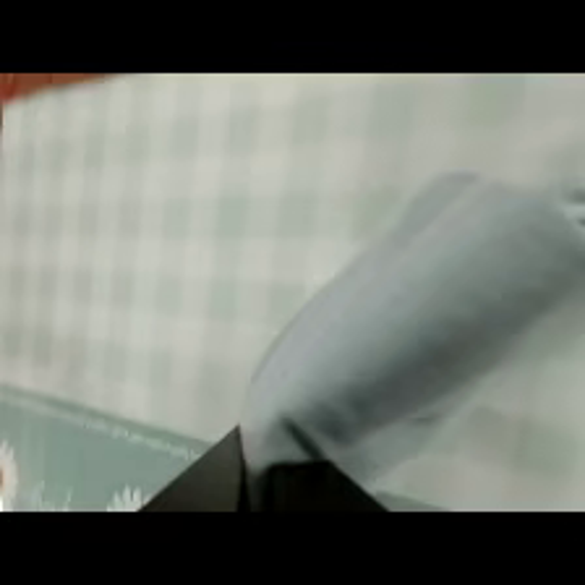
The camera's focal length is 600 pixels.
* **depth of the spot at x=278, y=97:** 53.6 cm
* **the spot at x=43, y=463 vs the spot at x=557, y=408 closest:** the spot at x=557, y=408
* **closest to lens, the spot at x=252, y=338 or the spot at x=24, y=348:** the spot at x=252, y=338
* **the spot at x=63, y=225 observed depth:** 74.7 cm
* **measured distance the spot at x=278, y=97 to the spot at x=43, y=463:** 53.8 cm
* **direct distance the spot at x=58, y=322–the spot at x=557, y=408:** 57.5 cm
